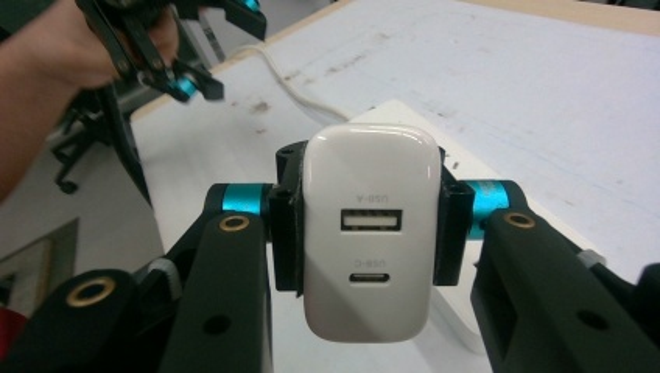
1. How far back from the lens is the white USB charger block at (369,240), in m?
I'd estimate 0.088 m.
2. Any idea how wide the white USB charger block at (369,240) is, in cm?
The white USB charger block at (369,240): about 3.4 cm.
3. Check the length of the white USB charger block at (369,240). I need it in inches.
2.3 in or so.
